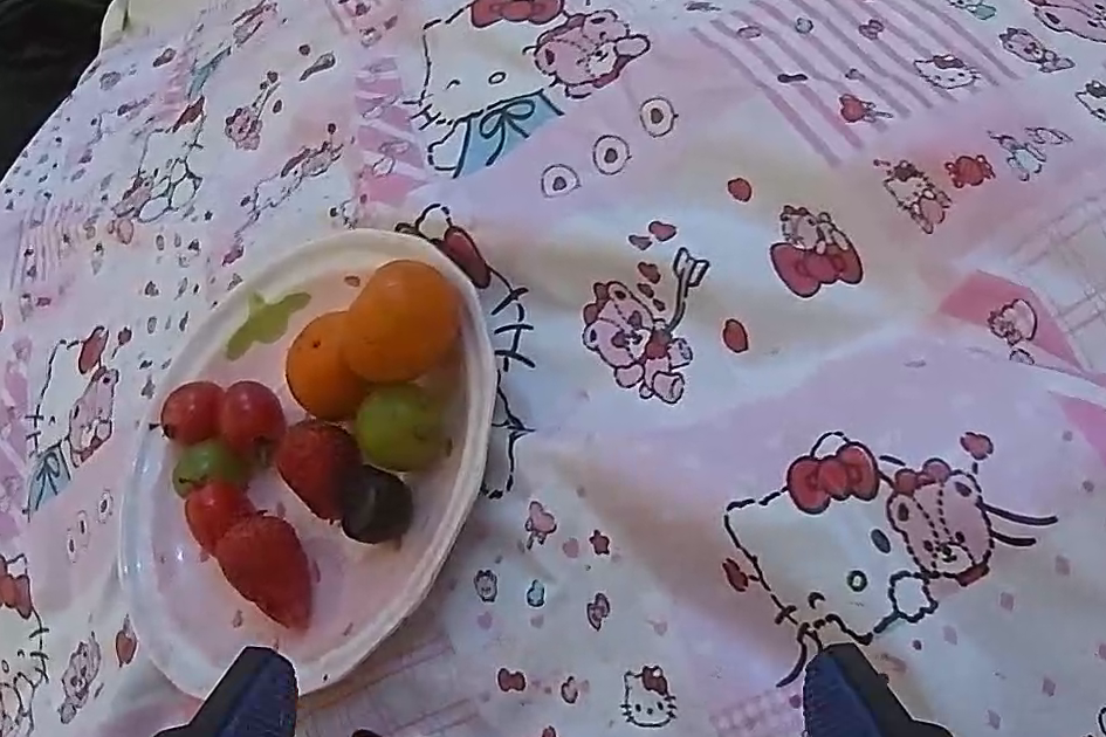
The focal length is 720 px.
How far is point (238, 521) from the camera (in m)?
0.252
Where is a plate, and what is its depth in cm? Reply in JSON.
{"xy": [191, 619], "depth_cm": 26.7}
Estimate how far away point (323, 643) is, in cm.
23.8
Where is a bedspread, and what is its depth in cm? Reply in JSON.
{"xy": [964, 186], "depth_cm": 17.3}
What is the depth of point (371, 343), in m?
0.237
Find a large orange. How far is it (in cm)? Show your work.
Pixel: (405, 312)
Endpoints: (354, 371), (446, 279)
Apparent size = sqrt((446 - 354)**2 + (371 - 279)**2) = 130 px
Actual size ~ 4.5 cm
Depth = focal length * actual size / apparent size = 720 * 4.5 / 130 = 24.9 cm
